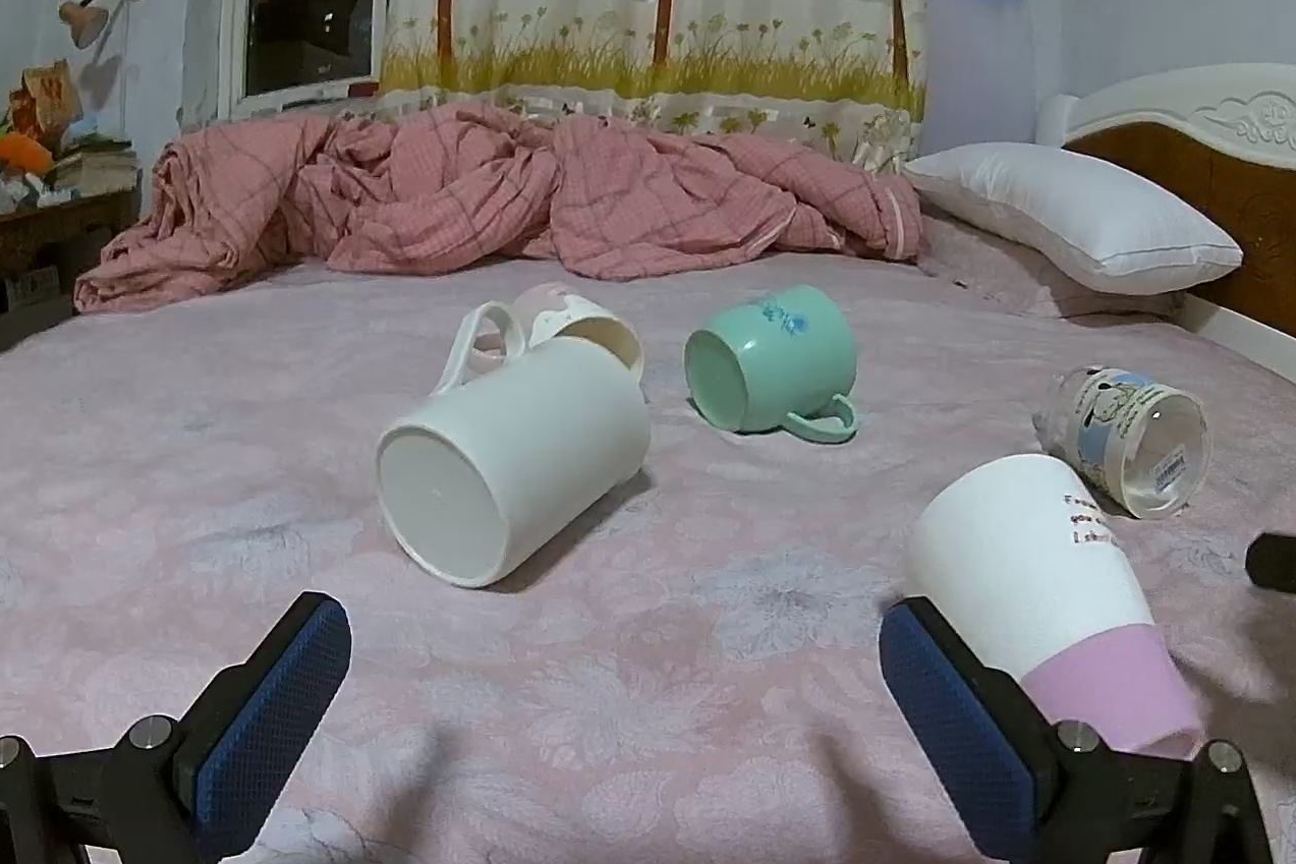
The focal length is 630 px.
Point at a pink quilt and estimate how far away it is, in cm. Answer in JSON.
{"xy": [441, 189], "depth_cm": 95.4}
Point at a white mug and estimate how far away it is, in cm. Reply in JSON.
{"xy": [481, 474], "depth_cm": 21.7}
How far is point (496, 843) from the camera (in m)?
0.13
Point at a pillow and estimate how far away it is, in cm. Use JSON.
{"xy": [1103, 222], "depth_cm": 65.3}
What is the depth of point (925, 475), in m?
0.34
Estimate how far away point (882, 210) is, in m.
1.08
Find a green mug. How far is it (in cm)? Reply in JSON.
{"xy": [769, 364], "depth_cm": 37.7}
